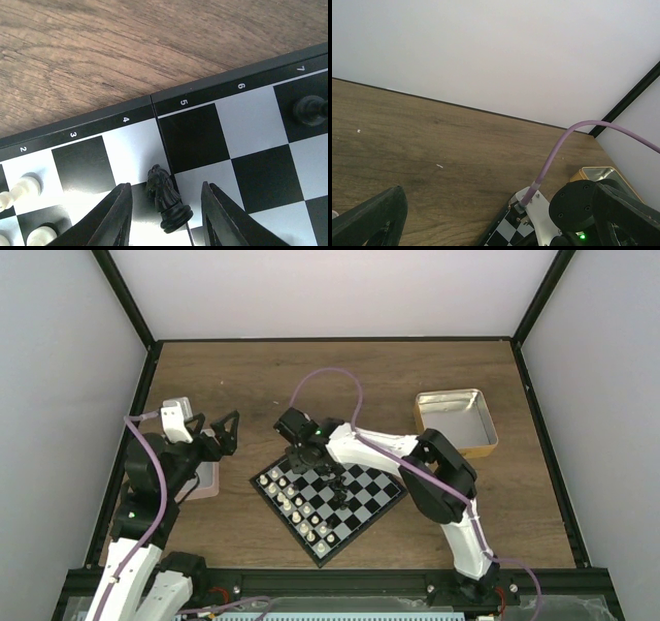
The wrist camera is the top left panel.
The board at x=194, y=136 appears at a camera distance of 11 cm.
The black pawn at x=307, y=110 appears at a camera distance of 10 cm.
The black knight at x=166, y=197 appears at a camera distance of 10 cm.
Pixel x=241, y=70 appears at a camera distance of 11 cm.
